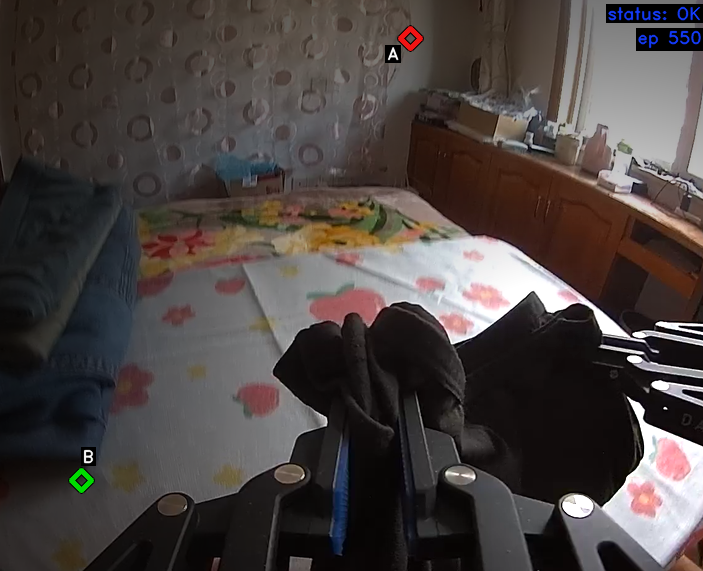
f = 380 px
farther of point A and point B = point A
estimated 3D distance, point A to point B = 232cm
